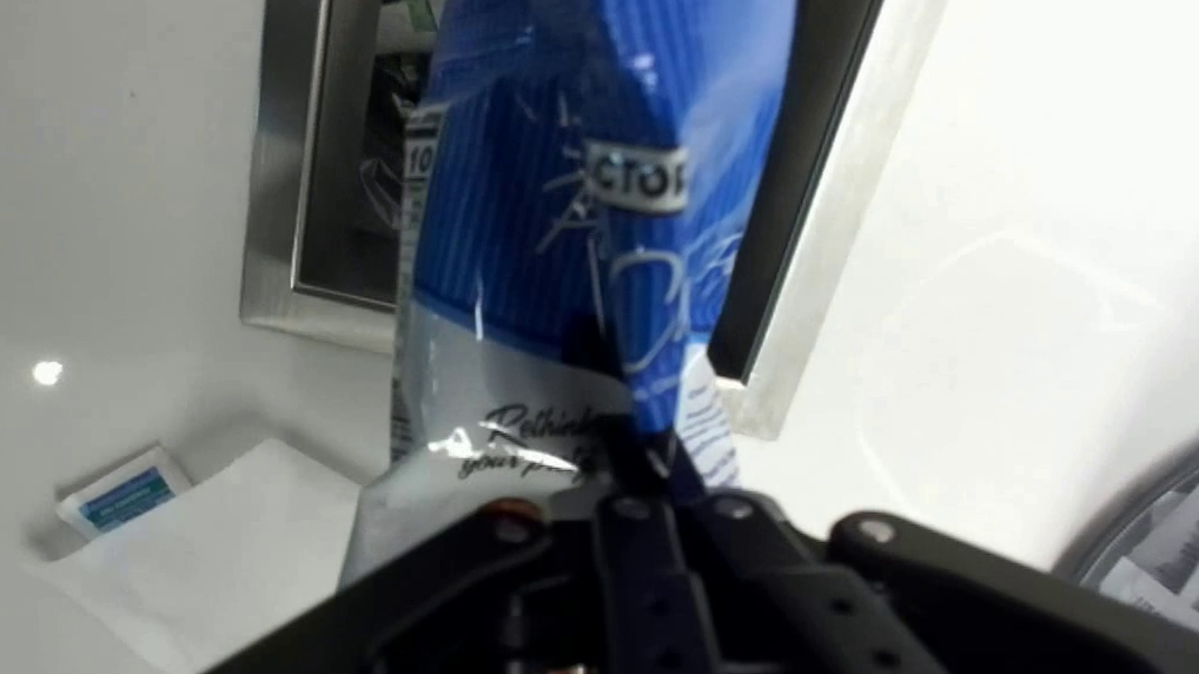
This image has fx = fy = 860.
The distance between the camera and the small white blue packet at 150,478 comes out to 31.9 centimetres.
